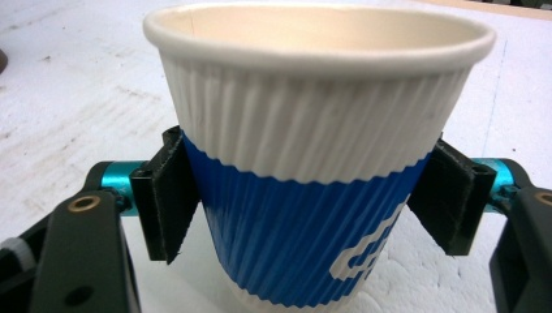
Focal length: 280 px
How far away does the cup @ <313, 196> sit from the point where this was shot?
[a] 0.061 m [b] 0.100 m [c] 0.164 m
a
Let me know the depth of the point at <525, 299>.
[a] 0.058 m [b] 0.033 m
a
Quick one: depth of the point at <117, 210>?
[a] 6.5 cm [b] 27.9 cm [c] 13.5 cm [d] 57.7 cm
a
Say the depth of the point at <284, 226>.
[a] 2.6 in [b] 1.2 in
a
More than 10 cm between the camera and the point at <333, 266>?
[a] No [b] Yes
a
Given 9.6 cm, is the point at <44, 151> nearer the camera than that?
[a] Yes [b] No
b
